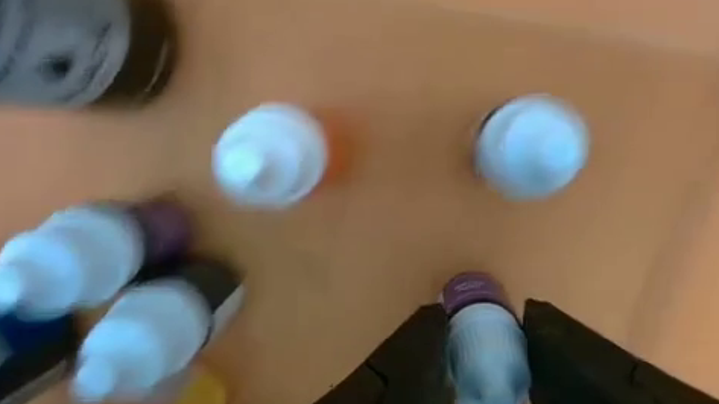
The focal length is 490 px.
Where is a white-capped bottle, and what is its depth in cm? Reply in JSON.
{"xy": [172, 313], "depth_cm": 9.8}
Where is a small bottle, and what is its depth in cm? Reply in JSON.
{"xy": [269, 149], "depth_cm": 8.3}
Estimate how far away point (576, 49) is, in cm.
11.7
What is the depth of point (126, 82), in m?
0.10
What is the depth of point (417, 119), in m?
0.12
